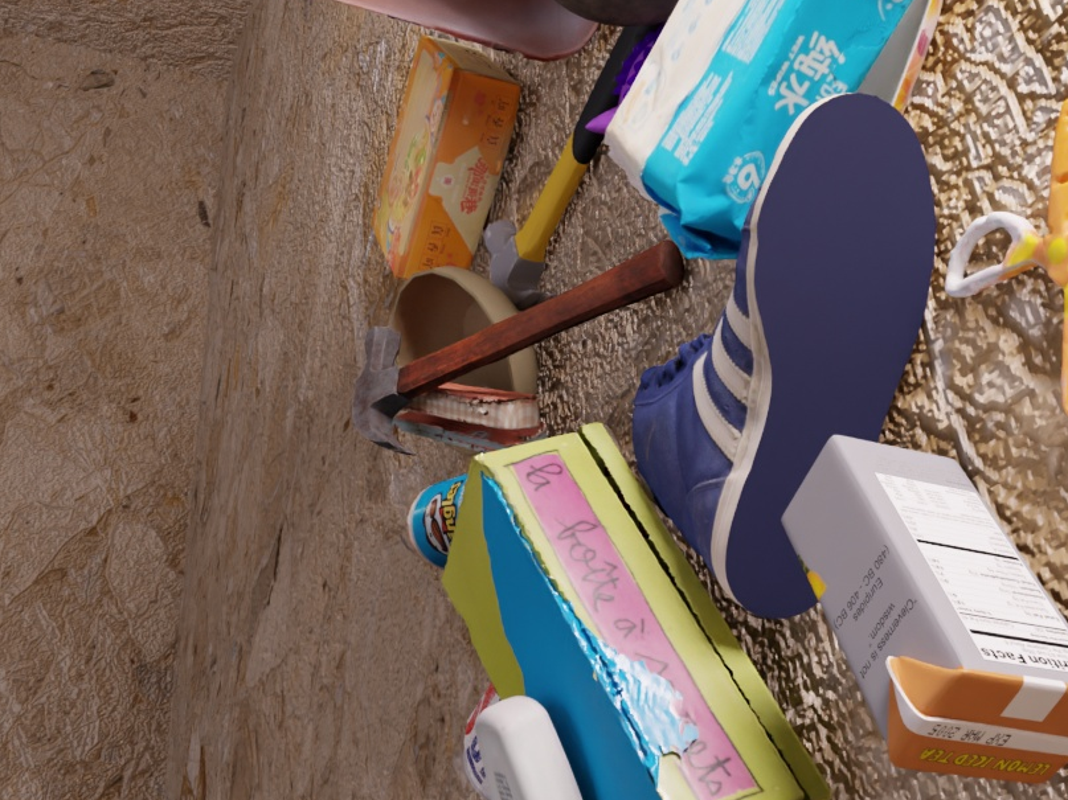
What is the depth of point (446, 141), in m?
1.071
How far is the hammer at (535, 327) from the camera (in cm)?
83.0
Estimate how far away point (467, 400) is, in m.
0.925
